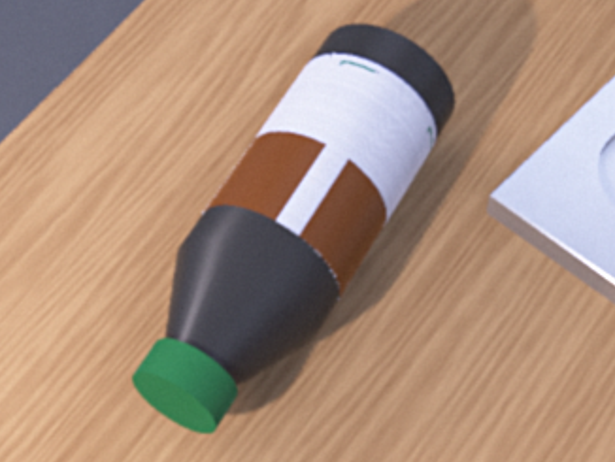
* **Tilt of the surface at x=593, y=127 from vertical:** 90°
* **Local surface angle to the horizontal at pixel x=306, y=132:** 10°
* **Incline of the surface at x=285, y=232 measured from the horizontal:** 18°
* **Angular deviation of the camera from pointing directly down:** 33°
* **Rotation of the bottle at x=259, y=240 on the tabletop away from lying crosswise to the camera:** 61°
